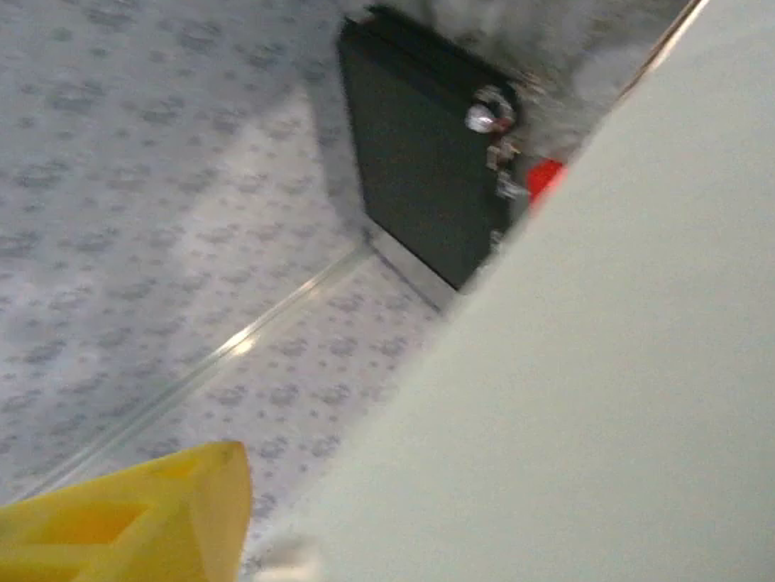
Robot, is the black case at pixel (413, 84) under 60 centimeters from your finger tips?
Yes.
